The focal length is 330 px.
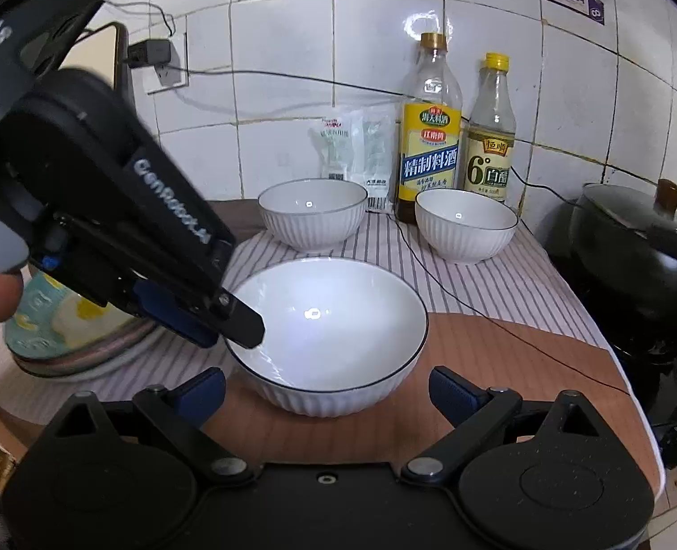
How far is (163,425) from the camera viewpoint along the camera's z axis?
2.58 inches

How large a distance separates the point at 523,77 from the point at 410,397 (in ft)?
1.498

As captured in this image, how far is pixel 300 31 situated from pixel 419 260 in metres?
0.355

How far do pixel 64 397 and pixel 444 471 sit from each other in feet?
0.918

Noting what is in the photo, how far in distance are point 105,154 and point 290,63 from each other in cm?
42.7

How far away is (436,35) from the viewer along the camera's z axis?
31.6cm

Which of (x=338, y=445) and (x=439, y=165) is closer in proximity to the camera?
(x=338, y=445)

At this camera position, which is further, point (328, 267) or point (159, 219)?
point (328, 267)

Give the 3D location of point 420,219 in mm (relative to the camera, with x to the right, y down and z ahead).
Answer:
(88, -60, 346)

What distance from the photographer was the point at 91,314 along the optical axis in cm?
23.4

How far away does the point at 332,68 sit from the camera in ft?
1.312

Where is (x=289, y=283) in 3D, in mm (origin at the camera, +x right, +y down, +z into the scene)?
(-31, 5, 211)

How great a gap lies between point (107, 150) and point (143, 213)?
0.074 feet

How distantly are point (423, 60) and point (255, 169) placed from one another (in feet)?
0.985

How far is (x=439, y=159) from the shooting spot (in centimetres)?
38.9

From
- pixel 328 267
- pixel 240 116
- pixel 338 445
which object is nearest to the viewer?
pixel 338 445

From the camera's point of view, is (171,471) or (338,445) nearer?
(171,471)

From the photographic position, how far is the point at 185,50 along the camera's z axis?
0.386 meters

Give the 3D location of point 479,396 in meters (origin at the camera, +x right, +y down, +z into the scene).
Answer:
(0.044, 0.037, 0.092)

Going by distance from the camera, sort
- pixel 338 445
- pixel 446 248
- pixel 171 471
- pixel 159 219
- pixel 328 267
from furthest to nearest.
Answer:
pixel 446 248 > pixel 328 267 > pixel 338 445 > pixel 159 219 > pixel 171 471

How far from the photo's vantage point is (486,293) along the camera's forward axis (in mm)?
310

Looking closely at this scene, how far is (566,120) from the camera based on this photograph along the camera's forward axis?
14.91 inches

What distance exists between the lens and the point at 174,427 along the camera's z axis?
6.5cm
